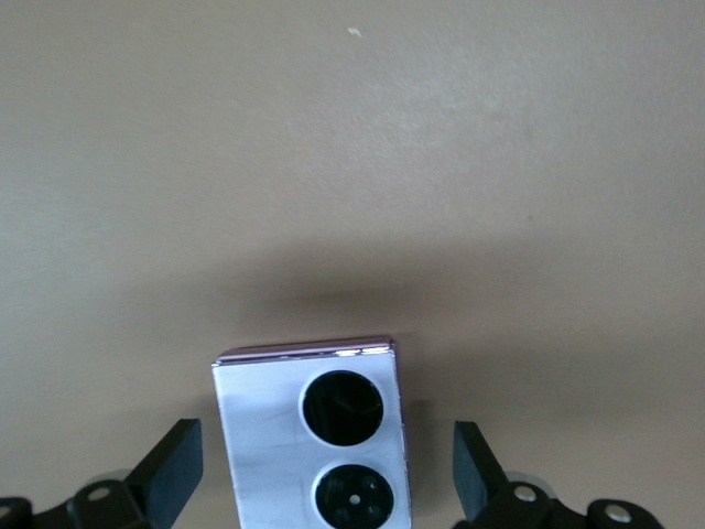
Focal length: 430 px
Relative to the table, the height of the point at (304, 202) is 0.000 m.
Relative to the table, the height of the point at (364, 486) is 0.016 m.
